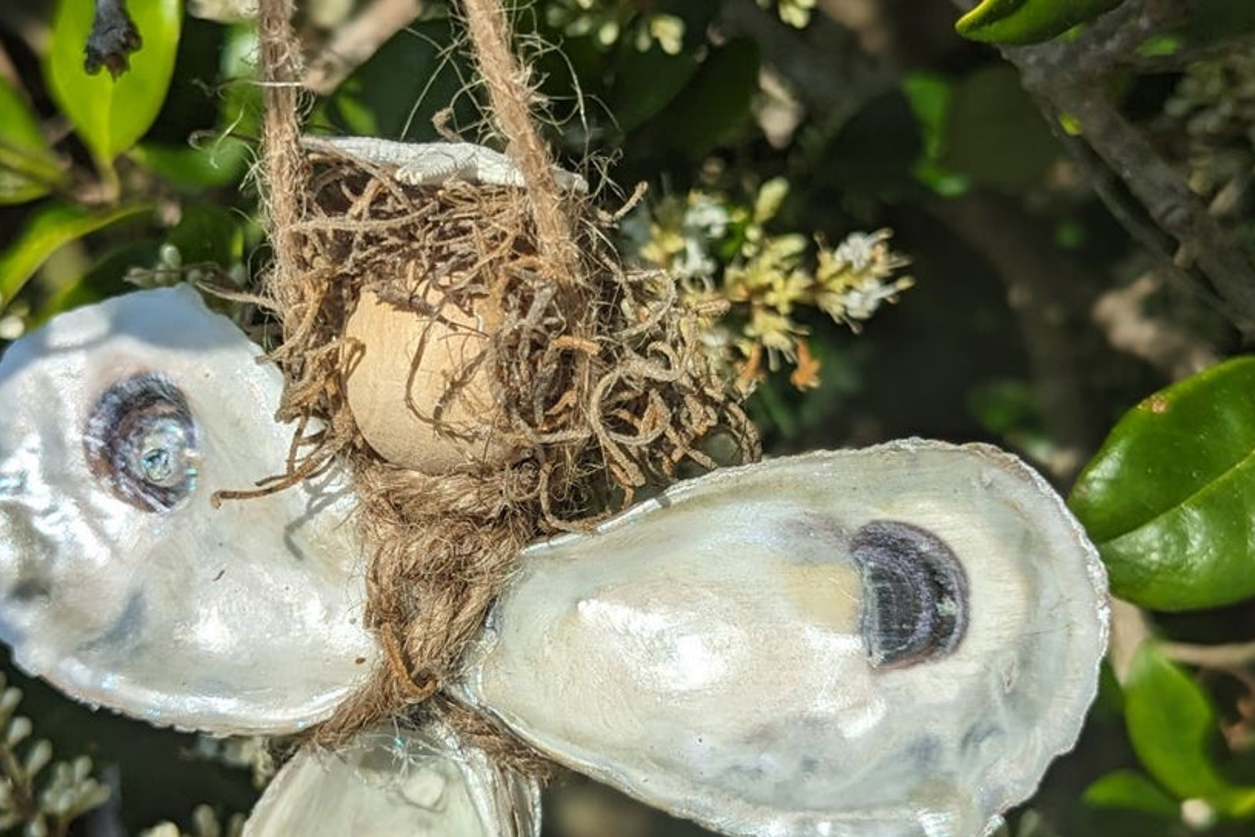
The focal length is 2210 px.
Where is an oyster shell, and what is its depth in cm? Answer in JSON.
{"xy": [814, 648], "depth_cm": 25.4}
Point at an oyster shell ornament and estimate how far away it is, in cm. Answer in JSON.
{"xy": [411, 831], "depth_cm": 26.9}
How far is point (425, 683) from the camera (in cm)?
26.0
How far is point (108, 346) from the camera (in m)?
0.270
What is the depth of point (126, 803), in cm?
30.2
